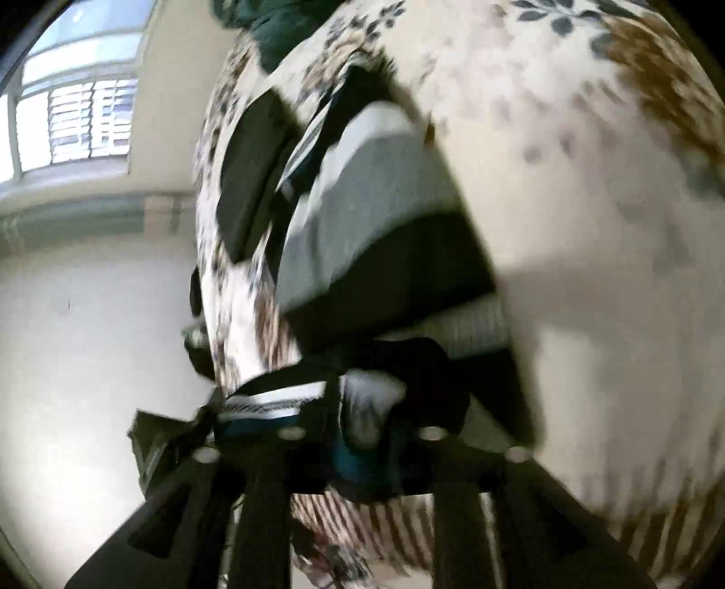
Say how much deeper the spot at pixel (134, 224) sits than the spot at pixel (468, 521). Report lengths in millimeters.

It's 1284 millimetres deeper.

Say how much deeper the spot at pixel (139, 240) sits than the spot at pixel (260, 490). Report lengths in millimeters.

It's 1372 millimetres deeper.

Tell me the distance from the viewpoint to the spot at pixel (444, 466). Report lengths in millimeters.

Roughly 62 millimetres.

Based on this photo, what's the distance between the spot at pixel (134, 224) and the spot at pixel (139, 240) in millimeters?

approx 133 millimetres

